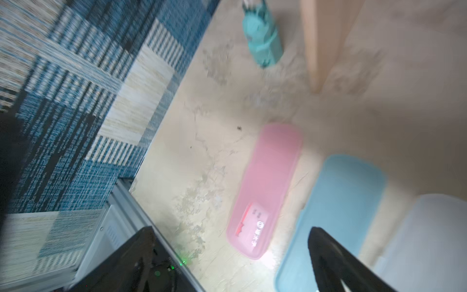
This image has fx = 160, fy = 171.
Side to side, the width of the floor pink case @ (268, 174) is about 8 cm.
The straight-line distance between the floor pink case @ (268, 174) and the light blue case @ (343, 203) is 12 cm.
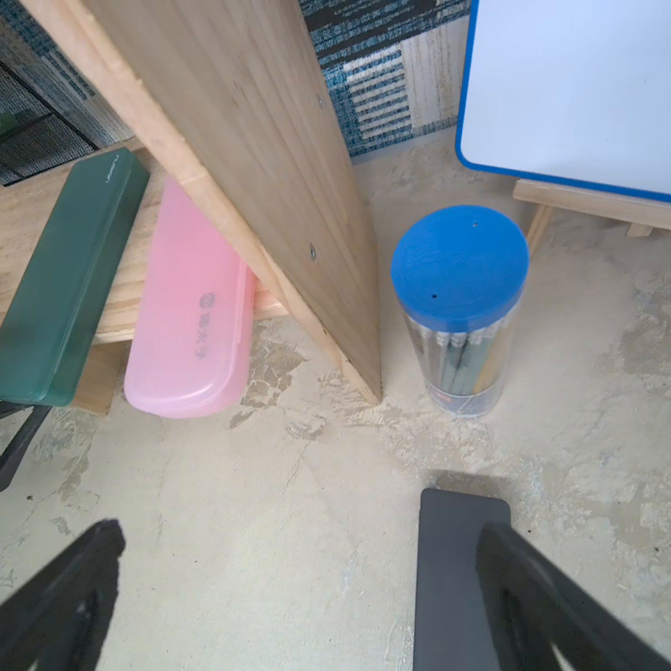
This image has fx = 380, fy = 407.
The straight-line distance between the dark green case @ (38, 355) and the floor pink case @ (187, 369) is 13 cm.
